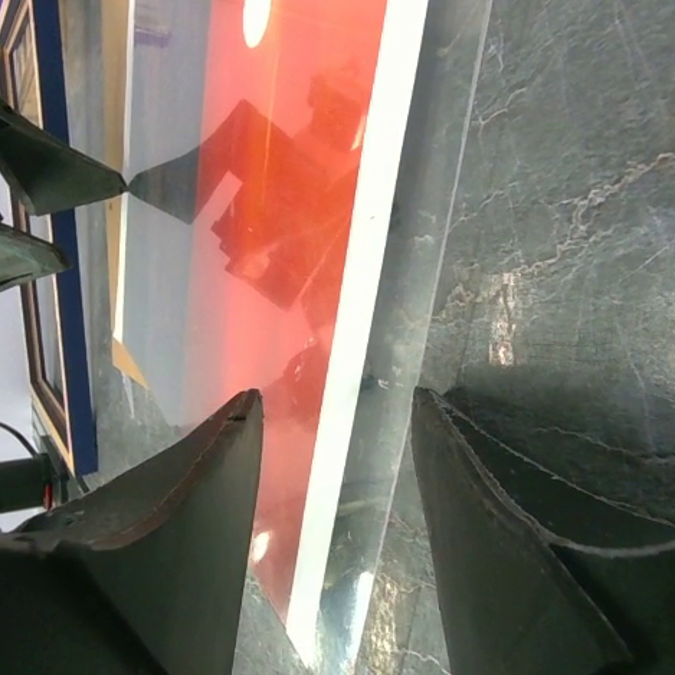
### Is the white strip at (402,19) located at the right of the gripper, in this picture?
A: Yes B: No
A: Yes

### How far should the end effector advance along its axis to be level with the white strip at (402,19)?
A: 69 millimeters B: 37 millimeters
A: 69 millimeters

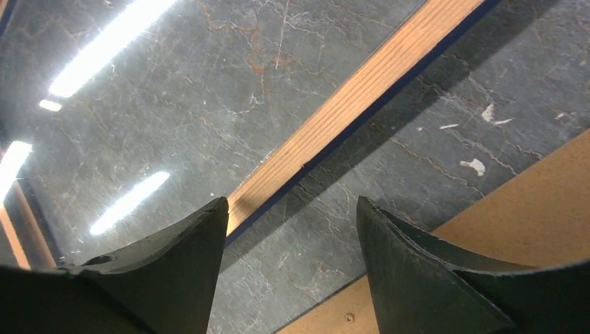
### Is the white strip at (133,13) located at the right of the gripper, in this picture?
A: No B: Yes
A: No

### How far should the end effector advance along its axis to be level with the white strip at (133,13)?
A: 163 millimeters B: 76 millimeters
A: 163 millimeters

